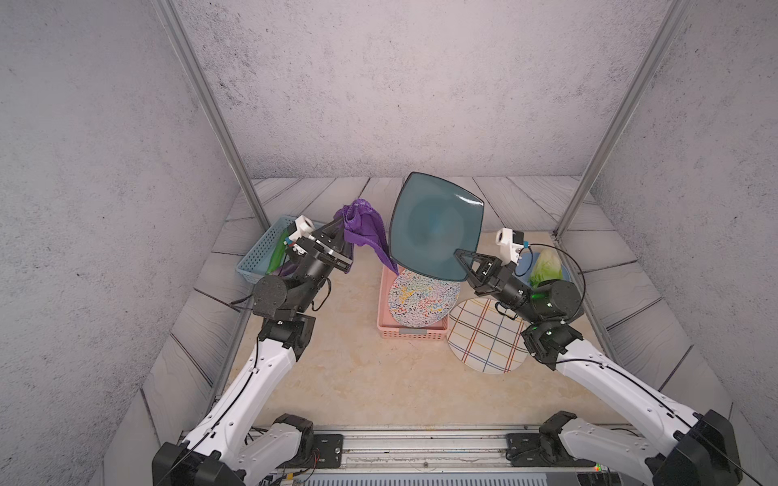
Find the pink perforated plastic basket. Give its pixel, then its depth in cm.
(388, 328), 88.9 cm
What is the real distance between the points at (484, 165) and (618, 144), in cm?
40.2
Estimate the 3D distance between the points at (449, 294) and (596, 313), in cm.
53.8
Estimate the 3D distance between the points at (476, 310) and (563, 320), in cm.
49.8
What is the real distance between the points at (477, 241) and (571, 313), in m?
0.207
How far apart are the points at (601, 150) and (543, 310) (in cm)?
74.1
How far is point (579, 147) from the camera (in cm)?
99.5
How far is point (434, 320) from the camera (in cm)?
90.4
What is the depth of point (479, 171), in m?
1.064
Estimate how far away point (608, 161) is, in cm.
99.5
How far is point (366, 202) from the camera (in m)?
0.546
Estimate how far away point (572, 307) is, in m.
0.503
